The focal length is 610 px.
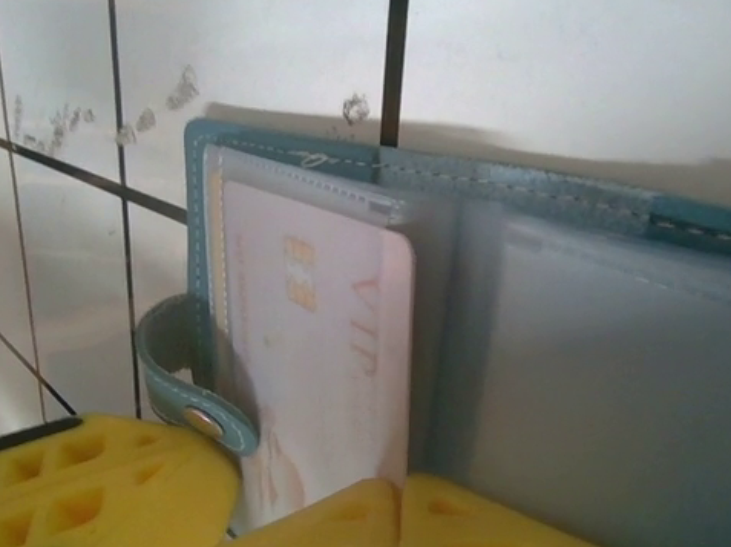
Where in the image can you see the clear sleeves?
(632, 373)

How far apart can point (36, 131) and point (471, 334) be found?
19.3 cm

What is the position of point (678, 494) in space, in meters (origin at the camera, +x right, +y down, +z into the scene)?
(0.035, 0.025, 0.066)

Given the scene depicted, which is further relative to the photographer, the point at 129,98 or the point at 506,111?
the point at 129,98

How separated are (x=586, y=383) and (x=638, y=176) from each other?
0.025m

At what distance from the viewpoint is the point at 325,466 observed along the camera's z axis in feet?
0.346

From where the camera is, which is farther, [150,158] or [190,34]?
[150,158]

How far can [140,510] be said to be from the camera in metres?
0.117

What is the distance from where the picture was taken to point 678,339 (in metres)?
0.061

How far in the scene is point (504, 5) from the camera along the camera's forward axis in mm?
79

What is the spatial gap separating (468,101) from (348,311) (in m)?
0.035

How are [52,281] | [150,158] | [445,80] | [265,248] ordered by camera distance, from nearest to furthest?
[445,80] < [265,248] < [150,158] < [52,281]

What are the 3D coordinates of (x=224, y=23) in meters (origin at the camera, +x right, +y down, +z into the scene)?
(-0.028, -0.050, 0.123)

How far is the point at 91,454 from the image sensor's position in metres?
0.141

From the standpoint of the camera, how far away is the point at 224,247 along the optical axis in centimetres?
12.3

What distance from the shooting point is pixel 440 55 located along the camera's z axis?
8.7cm

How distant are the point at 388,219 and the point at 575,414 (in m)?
0.035

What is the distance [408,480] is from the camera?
0.086 meters
